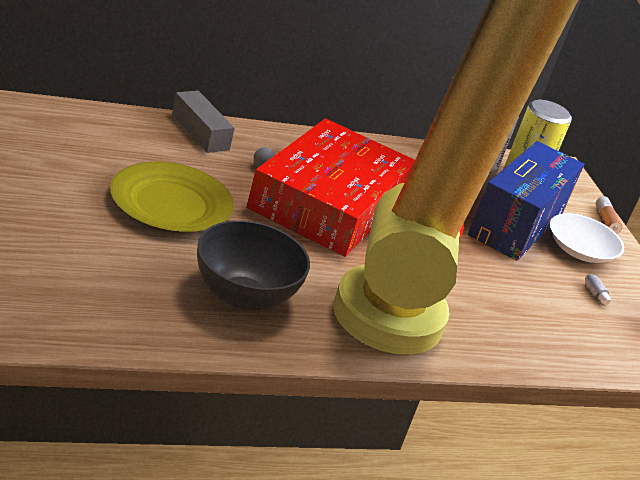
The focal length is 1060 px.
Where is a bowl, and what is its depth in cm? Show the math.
Position in the image: (586, 238)
Opposite edges: (551, 222), (618, 255)
Size in pixels = sqrt((618 - 551)^2 + (255 - 222)^2) = 75 px
Real size: about 10.2 cm
Depth = focal length * real size / size in pixels = 1060 * 10.2 / 75 = 144.2 cm
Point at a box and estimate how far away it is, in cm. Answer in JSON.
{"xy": [525, 199], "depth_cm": 138.3}
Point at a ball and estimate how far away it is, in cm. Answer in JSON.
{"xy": [262, 156], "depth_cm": 143.5}
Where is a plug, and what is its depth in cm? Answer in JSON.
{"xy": [597, 289], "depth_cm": 138.2}
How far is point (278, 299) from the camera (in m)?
1.161
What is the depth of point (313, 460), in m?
2.275
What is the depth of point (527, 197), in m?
1.389
